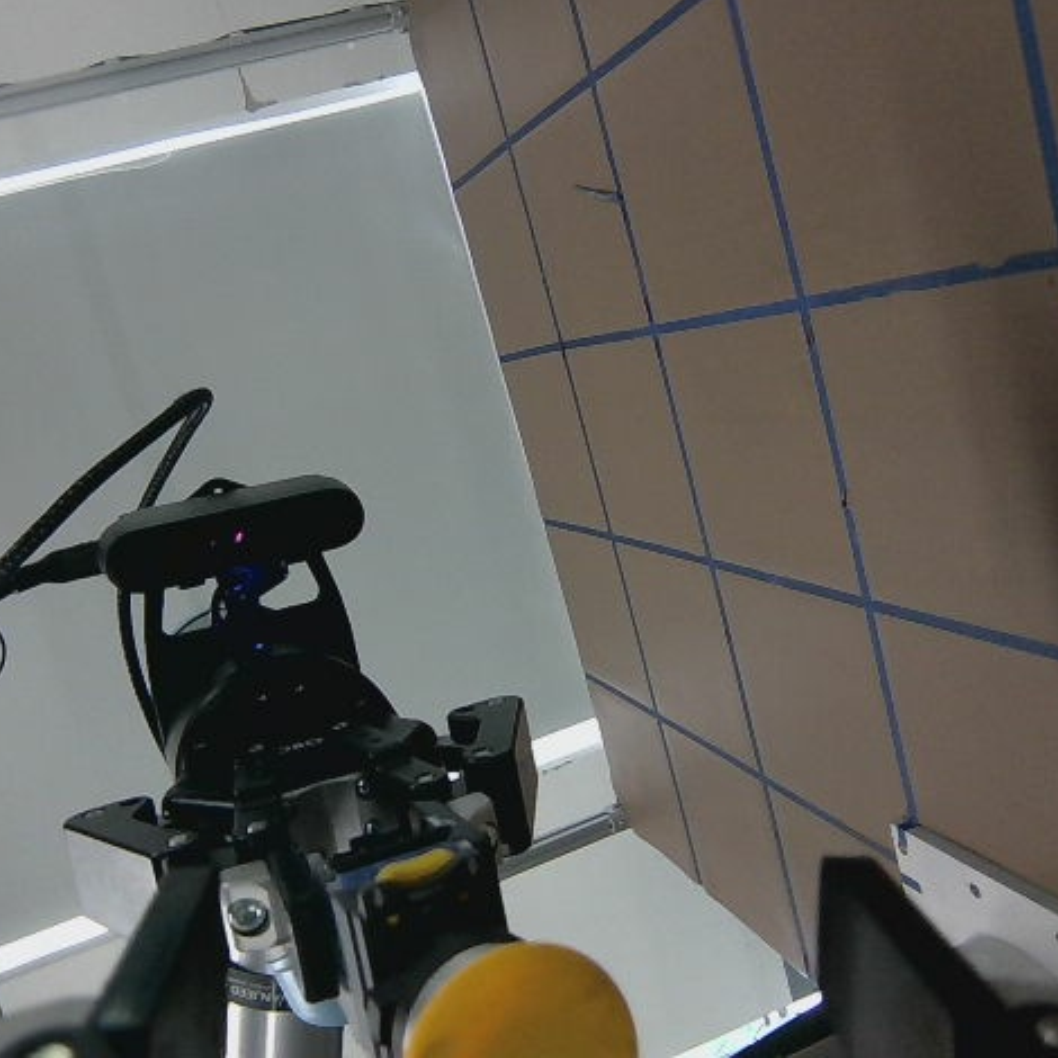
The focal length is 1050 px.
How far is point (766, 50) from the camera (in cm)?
70.8
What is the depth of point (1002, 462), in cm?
62.9
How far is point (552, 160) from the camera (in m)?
1.076
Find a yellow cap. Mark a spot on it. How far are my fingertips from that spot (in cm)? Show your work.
Where the fingertips would meet: at (514, 897), depth: about 16.0 cm
Yellow cap: at (530, 1000), depth: about 15.3 cm
Forward = object depth - fingertip depth = 15.3 - 16.0 = -0.7 cm
Right of the fingertips: about 0.2 cm
Down from the fingertips: about 1.2 cm
Distance = sqrt(forward^2 + right^2 + down^2) = sqrt((-0.7)^2 + 0.2^2 + 1.2^2) = 1.4 cm
